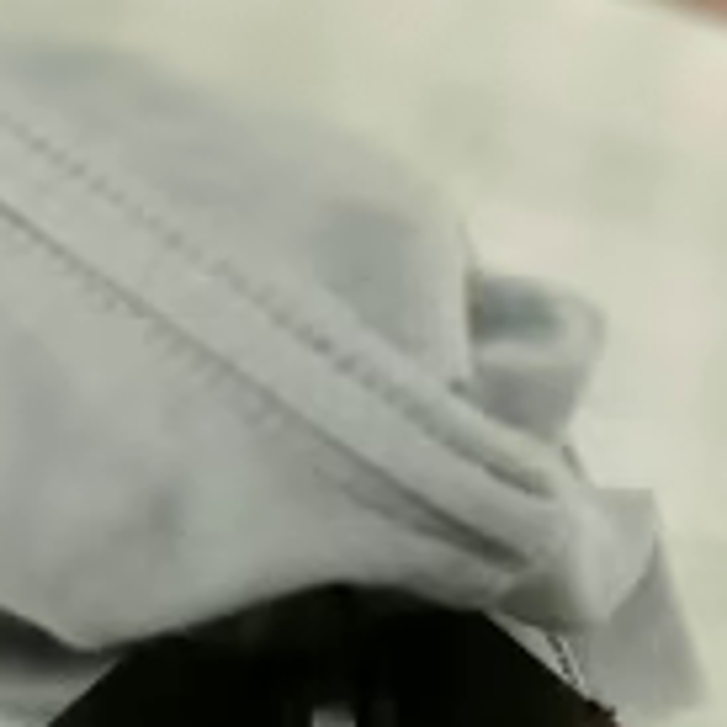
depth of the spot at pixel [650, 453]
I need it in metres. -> The camera is 0.53 metres from the spot at pixel [650, 453].
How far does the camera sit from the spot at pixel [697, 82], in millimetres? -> It's roughly 554 millimetres from the lens.
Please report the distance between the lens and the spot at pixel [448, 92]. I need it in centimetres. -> Its depth is about 50 centimetres.
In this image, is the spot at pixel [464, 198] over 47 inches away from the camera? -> no
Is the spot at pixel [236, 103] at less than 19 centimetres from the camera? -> no
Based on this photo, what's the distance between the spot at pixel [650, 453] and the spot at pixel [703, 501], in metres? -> Around 0.03 metres, point to point.
